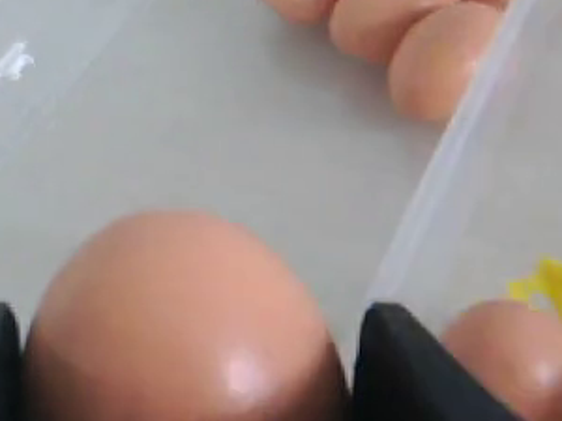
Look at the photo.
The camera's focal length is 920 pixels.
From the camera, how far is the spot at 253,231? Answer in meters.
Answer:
Roughly 0.390 m.
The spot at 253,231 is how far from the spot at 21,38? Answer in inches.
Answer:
~6.5 in
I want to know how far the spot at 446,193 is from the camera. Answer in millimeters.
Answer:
About 320 mm.
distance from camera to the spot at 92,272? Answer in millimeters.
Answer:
105 mm, roughly.
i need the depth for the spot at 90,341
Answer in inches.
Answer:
3.9 in.
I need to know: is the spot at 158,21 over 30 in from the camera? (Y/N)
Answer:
N
